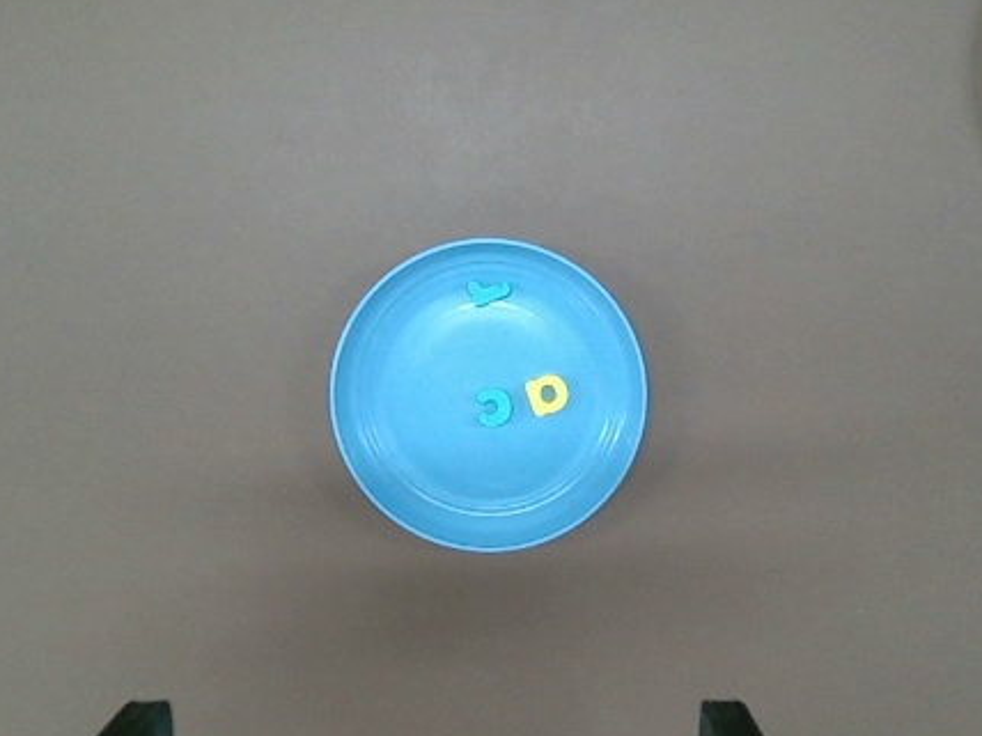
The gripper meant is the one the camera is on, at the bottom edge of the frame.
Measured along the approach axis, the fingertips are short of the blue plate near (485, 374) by 0.410 metres.
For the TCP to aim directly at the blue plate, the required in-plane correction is 0.003 metres to the right and 0.032 metres up.
